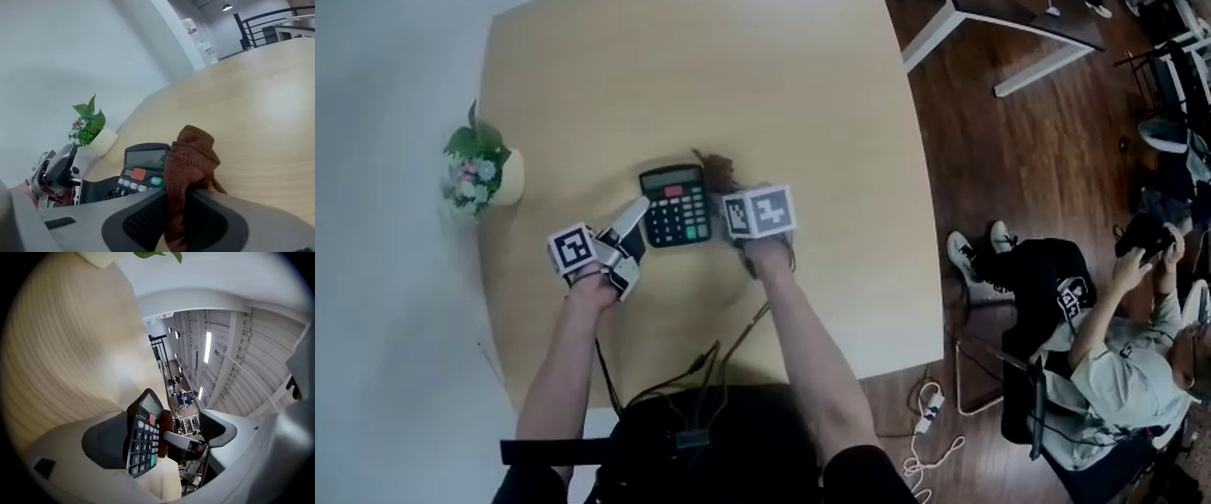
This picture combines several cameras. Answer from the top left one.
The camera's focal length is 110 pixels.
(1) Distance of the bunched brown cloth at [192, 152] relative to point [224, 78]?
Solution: ~293 millimeters
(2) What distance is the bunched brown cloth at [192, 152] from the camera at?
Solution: Close to 98 millimeters.
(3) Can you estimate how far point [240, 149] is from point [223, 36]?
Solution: I'd say 5621 millimeters.
